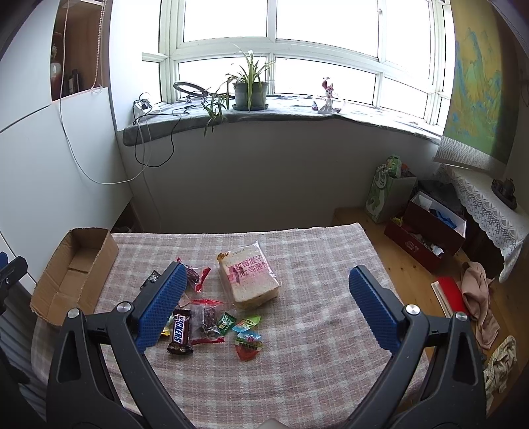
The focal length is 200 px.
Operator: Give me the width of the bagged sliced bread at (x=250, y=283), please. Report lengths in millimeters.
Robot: 84mm
